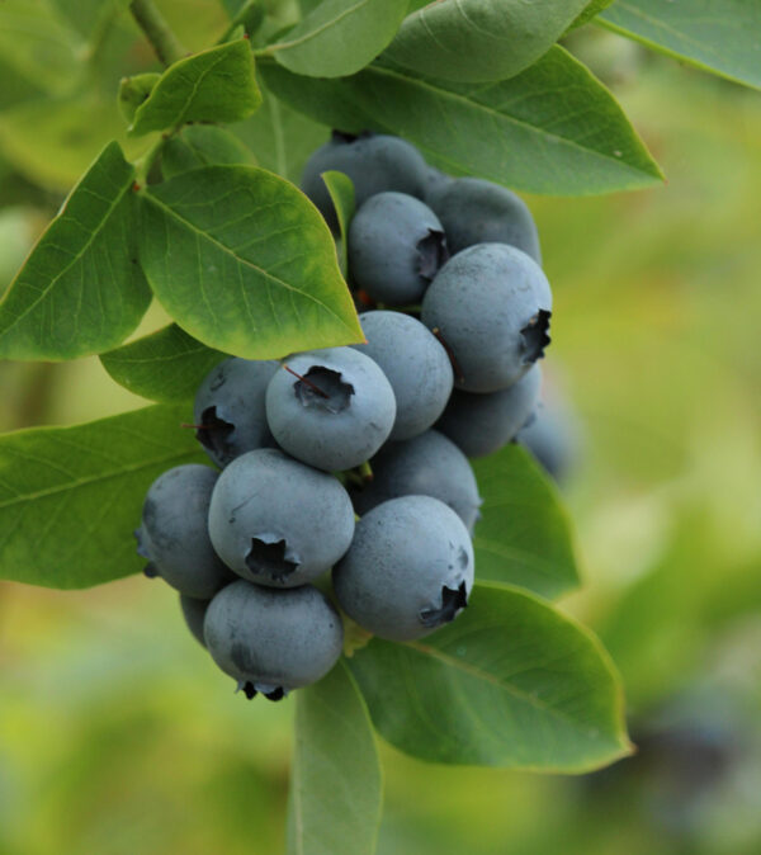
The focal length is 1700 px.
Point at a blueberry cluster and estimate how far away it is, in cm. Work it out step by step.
Position in the image: (360, 430)
Opposite edges: (235, 678), (486, 183)
Apparent size = sqrt((486 - 235)^2 + (678 - 183)^2) = 555 px
Real size: about 6.0 cm
Depth = focal length * real size / apparent size = 1700 * 6.0 / 555 = 18.4 cm
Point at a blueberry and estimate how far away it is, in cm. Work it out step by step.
Position in the image: (279, 519)
Opposite edges: (213, 492), (348, 547)
Apparent size = sqrt((348 - 213)^2 + (547 - 492)^2) = 146 px
Real size: about 1.5 cm
Depth = focal length * real size / apparent size = 1700 * 1.5 / 146 = 17.5 cm
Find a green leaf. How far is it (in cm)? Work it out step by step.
Position in the image: (492, 123)
Opposite edges: (268, 85), (656, 165)
Apparent size = sqrt((656 - 268)^2 + (165 - 85)^2) = 396 px
Real size: about 4.6 cm
Depth = focal length * real size / apparent size = 1700 * 4.6 / 396 = 19.7 cm
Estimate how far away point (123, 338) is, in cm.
18.2
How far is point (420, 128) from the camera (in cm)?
19.9
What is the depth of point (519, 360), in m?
0.190
